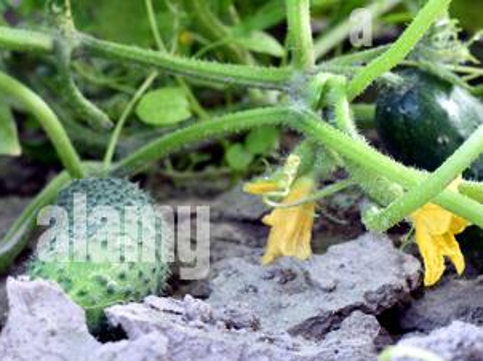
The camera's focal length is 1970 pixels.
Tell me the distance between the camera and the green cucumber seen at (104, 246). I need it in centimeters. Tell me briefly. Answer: Approximately 73.5 centimetres.
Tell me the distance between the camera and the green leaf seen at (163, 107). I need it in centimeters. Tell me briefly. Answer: Approximately 86.5 centimetres.
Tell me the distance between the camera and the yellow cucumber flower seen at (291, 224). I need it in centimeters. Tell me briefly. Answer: Approximately 77.9 centimetres.
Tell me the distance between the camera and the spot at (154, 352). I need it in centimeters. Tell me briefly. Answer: Approximately 63.7 centimetres.
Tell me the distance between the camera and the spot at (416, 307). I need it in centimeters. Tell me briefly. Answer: Approximately 76.9 centimetres.
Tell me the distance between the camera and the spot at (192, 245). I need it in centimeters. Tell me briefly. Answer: Approximately 84.1 centimetres.
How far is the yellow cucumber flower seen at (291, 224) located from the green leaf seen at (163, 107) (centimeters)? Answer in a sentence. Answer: It comes to 11.2 centimetres.
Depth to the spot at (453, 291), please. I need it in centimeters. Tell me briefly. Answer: Depth: 77.6 centimetres.
